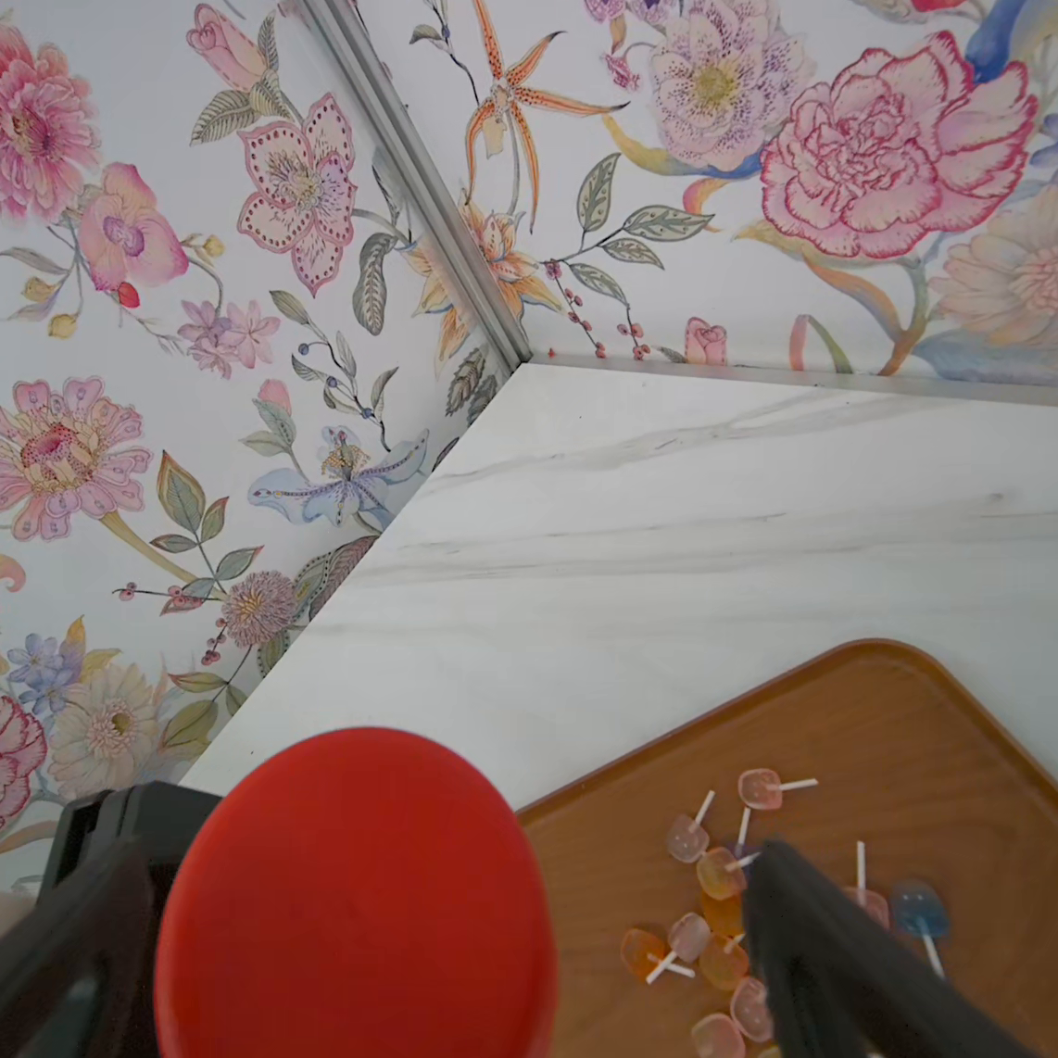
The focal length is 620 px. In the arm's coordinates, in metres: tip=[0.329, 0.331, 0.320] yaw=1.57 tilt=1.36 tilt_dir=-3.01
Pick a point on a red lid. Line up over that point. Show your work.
Red lid: at (352, 978)
Going straight down, the gripper lands at: (482, 912)
Gap right in the picture ≈ -0.018 m
Gap up in the picture ≈ -0.008 m
Picture right, in the arm's axes = (cos(yaw), sin(yaw)) = (cos(1.57), sin(1.57)) = (0.001, 1.000)
Picture up, in the arm's axes = (-sin(yaw), cos(yaw)) = (-1.000, 0.001)
Move = gap right · picture right + gap up · picture up = -0.018 · (0.001, 1.000) + (-0.008) · (-1.000, 0.001) = (0.008, -0.018) m
New position = tip + move = (0.329, 0.331) + (0.008, -0.018) = (0.337, 0.313) m
Length of the move = √(0.008² + (-0.018)²) = 0.01970 m
Lined up before moving (within 0.02 m)? 0.01970 < 0.02, so yes
